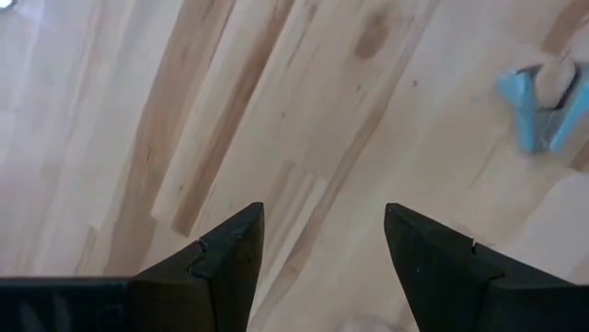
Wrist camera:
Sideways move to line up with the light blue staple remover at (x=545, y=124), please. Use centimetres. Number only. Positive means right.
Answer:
14.6
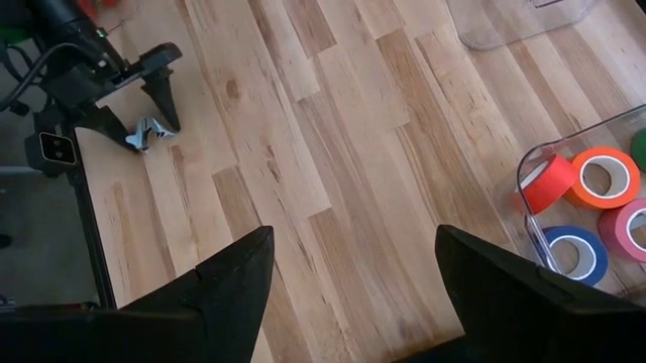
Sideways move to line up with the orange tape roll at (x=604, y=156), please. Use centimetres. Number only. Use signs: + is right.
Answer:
26.3
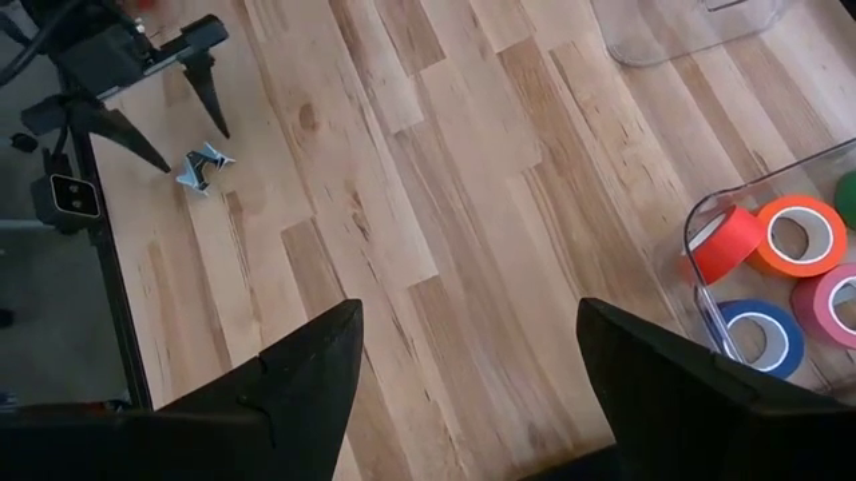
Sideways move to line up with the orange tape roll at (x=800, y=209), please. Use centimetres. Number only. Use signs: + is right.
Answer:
26.3
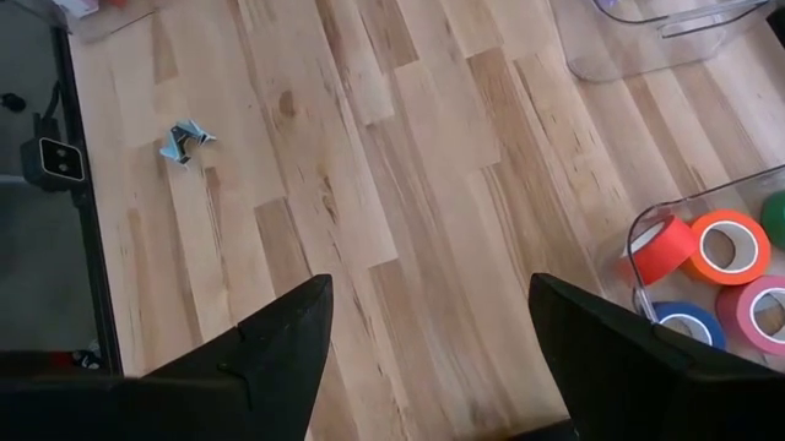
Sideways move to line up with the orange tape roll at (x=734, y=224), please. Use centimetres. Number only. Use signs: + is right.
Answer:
26.6
